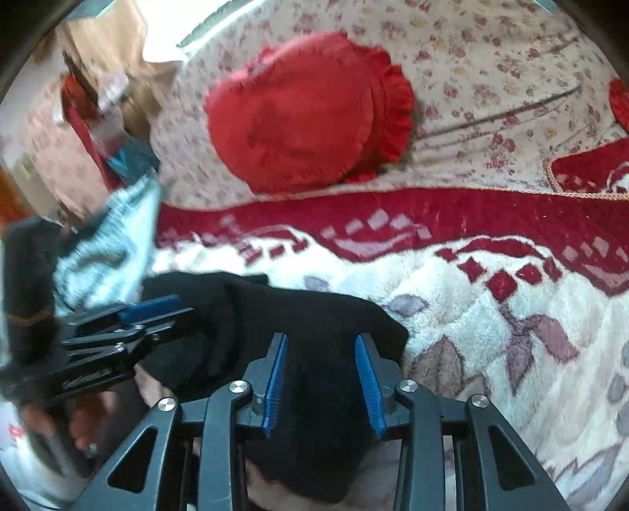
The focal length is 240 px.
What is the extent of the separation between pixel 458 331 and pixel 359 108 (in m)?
0.34

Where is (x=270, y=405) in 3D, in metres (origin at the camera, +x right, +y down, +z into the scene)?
(-0.016, 0.043, 0.073)

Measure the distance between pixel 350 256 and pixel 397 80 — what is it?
30.2 cm

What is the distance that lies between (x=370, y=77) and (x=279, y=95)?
0.15 metres

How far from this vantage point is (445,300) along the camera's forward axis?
0.16 metres

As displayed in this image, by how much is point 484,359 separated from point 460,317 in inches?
1.44

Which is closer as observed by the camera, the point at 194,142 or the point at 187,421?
the point at 187,421

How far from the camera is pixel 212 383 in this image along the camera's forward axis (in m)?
0.18

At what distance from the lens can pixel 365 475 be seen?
0.12 m

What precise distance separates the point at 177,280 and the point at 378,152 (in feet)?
1.22

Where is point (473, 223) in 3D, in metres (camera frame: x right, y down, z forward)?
(0.155, -0.053, 0.198)

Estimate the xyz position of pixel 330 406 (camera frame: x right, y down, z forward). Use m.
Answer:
(0.008, 0.075, 0.127)

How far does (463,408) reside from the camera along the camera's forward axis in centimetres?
6.6

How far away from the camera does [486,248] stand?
17.6 centimetres

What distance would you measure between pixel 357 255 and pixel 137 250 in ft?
1.81

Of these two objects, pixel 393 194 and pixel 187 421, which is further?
pixel 393 194

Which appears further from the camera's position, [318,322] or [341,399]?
[318,322]

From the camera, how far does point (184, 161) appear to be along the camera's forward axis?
666mm

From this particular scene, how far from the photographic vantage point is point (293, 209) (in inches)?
13.42

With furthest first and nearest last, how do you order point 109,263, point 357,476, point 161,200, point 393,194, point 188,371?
1. point 161,200
2. point 109,263
3. point 393,194
4. point 188,371
5. point 357,476

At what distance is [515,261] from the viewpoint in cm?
15.4

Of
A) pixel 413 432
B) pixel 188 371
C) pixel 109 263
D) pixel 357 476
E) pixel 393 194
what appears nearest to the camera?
pixel 413 432

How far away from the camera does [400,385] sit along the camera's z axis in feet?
0.25
